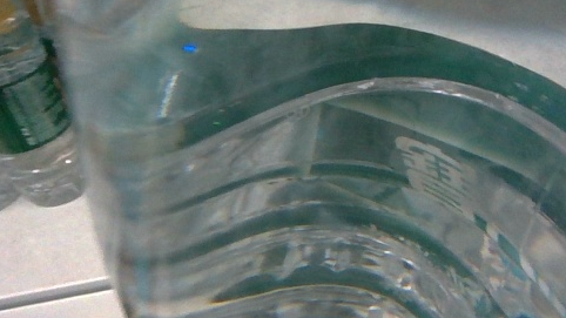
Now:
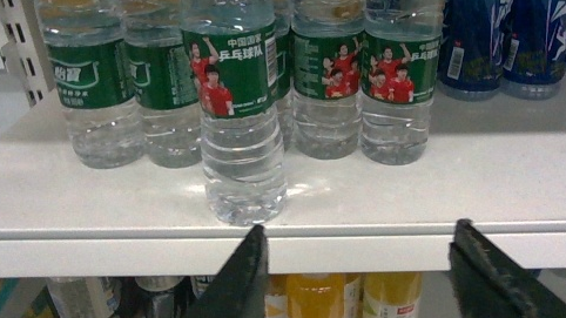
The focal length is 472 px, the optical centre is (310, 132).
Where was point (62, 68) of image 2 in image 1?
out of view
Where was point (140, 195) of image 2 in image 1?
[15, 249]
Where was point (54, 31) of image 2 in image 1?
out of view
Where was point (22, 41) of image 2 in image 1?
out of view
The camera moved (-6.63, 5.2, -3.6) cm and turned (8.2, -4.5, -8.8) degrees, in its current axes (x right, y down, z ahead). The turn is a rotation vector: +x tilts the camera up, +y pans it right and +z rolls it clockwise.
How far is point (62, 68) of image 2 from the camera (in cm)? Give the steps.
Same point in image 1: out of view, so can't triangulate
Estimated depth ~ 37.1 cm
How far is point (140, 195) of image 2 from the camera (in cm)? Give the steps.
Same point in image 1: (15, 249)
Lens distortion: small
Corrected for the turn = (15, 249) rotated by (-8.2, 4.5, 8.8) degrees = (35, 272)
Disparity in x = 35 - 140 = -105 px
Pixels from centre = 35 - 310 = -275 px
Depth = (focal length * move right - pixels from centre * move ahead) / disparity = (472 * (-6.63) - (-275) * (-3.6)) / (-105) = (-3129.36 - 990) / (-105) = -4119.36 / (-105) = 39.2 cm
